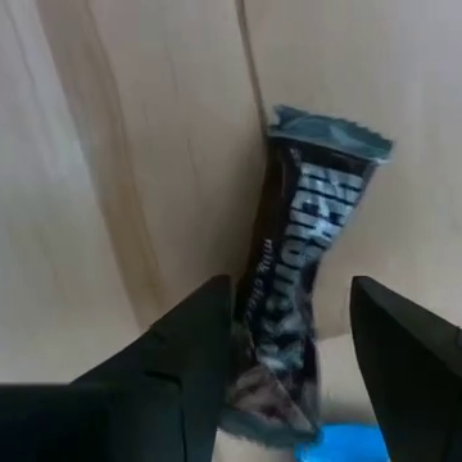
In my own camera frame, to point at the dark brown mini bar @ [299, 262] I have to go up.
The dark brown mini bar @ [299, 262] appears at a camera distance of 9.8 cm.
